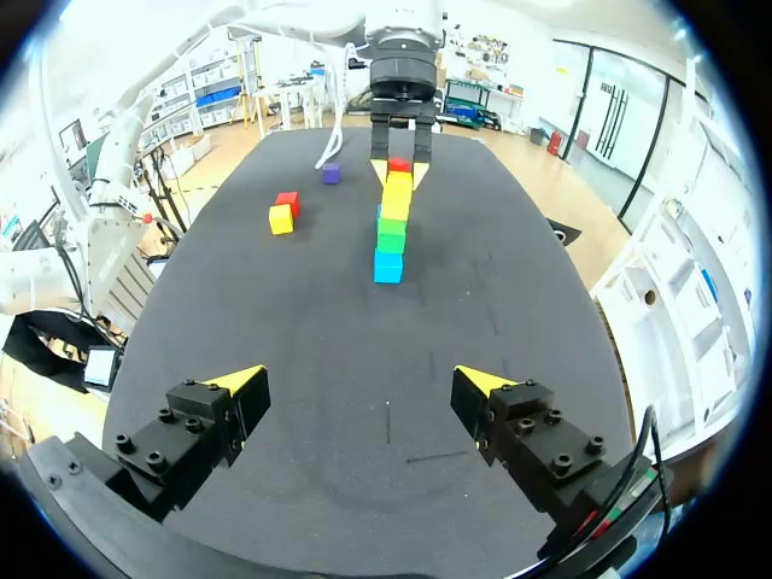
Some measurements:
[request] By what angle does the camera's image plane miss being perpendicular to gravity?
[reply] 38°.
